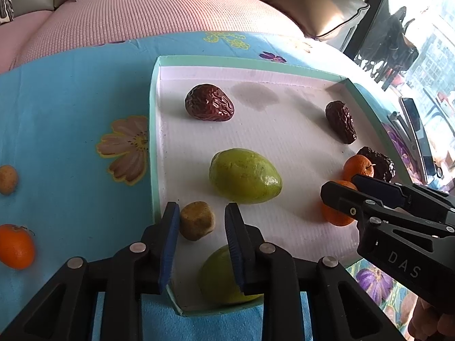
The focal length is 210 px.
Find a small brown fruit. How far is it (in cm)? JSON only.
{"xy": [197, 220], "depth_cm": 12.4}
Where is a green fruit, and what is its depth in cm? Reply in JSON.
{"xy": [220, 277], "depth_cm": 9.6}
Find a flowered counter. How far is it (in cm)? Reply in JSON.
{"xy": [59, 124], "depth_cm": 17.8}
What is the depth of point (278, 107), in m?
0.227
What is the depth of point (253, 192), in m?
0.132
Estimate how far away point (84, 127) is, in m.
0.181
